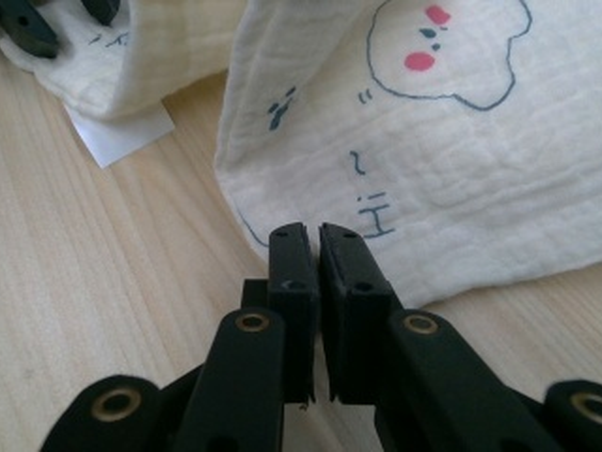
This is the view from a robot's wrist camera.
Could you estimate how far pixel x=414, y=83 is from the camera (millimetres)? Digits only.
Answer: 131
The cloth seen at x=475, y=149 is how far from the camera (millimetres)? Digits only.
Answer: 117
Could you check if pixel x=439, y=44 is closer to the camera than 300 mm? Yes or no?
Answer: yes
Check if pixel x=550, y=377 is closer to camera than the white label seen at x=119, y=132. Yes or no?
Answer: yes
